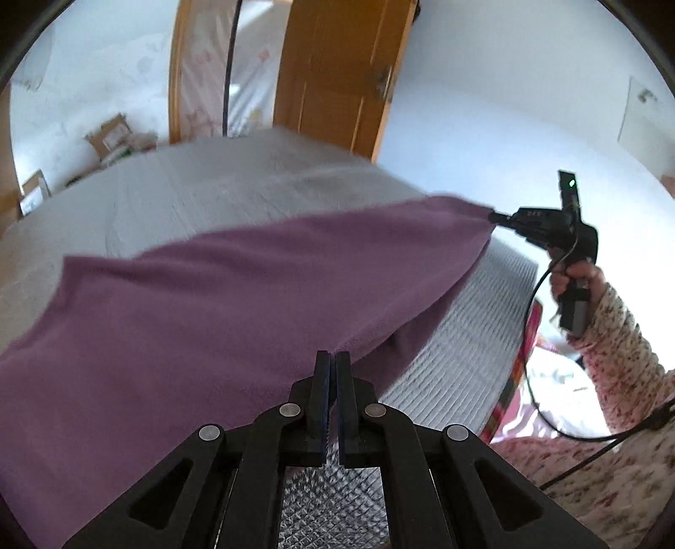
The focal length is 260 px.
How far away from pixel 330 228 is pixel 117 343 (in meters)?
0.212

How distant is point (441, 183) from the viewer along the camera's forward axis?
1209 millimetres

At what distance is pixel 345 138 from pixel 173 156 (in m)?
1.059

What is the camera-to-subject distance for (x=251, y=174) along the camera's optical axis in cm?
37.3

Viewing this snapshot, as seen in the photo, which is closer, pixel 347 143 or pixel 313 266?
pixel 313 266

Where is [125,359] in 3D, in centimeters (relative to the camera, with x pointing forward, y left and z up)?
(12.2, 13.6, -4.4)

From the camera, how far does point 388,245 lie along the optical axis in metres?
0.255

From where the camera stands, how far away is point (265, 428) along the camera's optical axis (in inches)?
2.58

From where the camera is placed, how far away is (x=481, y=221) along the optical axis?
35.0cm

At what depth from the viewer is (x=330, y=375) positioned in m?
0.103

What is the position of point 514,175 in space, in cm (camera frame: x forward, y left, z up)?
(90.1, -81.4, 52.9)

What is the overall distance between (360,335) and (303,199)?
0.233m

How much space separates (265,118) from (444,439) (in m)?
2.179

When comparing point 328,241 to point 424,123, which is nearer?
point 328,241

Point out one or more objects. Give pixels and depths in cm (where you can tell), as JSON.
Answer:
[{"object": "bed", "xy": [203, 190], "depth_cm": 31.7}, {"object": "speckled knitted sleeve", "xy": [620, 338]}, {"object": "black cable", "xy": [525, 338]}, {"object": "orange wooden door", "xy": [338, 72], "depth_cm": 103.9}, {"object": "purple garment", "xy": [203, 304], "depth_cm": 16.9}]

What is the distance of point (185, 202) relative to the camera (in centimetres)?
29.0

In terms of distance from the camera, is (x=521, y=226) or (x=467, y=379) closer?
(x=467, y=379)

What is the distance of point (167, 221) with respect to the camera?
257 mm
